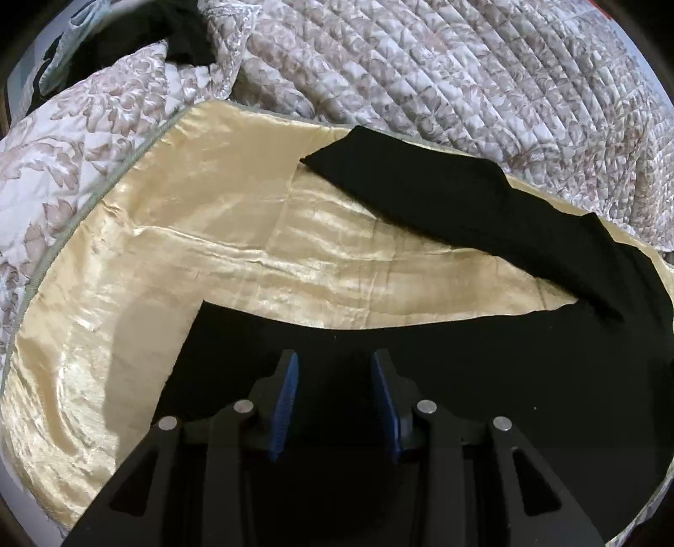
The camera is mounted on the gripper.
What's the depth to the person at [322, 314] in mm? person not visible
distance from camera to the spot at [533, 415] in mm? 101
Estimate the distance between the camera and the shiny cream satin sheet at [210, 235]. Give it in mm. 168
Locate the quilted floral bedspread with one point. [421, 75]
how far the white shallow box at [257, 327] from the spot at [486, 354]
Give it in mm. no white shallow box in this image
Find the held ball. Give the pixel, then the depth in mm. not in the image
